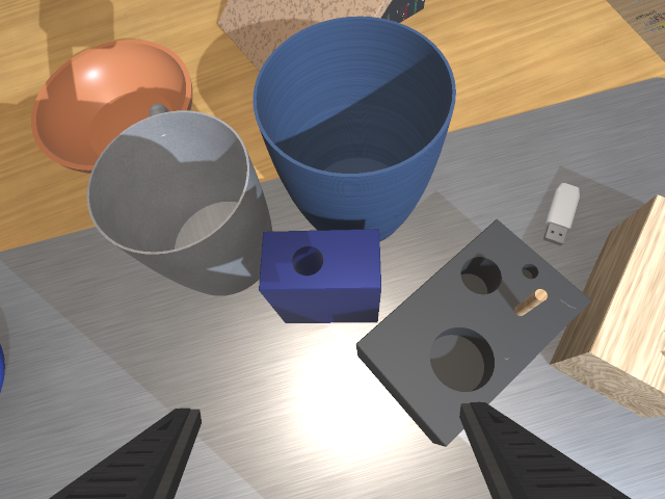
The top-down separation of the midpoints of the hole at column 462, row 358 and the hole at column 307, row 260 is 9.1 centimetres.
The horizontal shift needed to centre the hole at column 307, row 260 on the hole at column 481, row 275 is 9.4 centimetres.
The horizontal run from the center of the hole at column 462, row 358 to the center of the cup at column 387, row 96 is 13.2 centimetres.
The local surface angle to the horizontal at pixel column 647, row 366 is 0 degrees.
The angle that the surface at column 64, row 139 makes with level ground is 48 degrees.
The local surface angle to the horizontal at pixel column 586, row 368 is 90 degrees.
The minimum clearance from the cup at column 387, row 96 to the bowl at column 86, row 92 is 9.1 centimetres.
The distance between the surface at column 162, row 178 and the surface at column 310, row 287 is 13.2 centimetres.
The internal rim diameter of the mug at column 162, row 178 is 8.2 centimetres.
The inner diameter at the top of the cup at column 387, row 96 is 9.6 centimetres.
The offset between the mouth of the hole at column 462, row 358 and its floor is 2.2 centimetres.
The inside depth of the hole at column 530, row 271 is 0.9 centimetres.
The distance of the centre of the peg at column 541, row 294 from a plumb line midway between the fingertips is 10.8 centimetres.
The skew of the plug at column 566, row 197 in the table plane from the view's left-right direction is 65 degrees.
